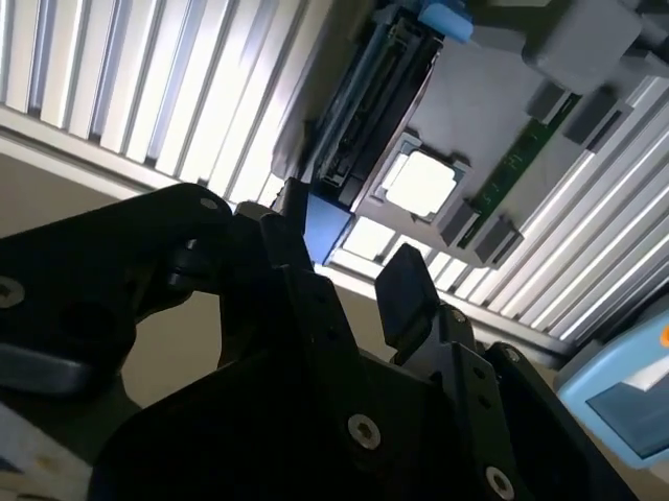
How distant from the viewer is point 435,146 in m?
0.30

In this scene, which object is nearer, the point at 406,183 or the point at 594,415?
the point at 406,183

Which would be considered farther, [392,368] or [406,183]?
[406,183]

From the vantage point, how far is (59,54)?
0.27 metres

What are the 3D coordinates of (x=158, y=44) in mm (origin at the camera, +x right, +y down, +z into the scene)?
(-115, -137, 266)

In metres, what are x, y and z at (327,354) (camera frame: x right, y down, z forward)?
(-0.001, 0.018, 0.073)

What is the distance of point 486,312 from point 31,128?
0.41m

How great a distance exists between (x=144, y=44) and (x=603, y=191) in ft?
1.19

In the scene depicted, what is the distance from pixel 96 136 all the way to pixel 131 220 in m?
0.26

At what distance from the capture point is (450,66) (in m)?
0.27

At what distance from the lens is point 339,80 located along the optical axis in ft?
0.91

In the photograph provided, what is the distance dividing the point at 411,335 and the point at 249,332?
0.161ft

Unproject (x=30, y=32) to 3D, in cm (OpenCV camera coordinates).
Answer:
(-19.3, -14.1, 26.0)

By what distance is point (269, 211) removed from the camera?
0.12 metres

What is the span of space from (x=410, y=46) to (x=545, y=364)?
0.41m

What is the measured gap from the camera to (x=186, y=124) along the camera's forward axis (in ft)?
0.96

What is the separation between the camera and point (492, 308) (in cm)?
39.8

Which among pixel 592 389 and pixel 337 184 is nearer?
pixel 337 184

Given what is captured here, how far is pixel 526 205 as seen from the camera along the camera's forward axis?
332 millimetres

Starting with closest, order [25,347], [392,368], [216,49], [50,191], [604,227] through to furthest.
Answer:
[25,347]
[392,368]
[216,49]
[50,191]
[604,227]

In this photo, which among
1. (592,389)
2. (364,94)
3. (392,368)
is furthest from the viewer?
(592,389)

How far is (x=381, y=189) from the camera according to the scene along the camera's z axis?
12.03 inches

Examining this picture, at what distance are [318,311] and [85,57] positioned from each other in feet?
0.93
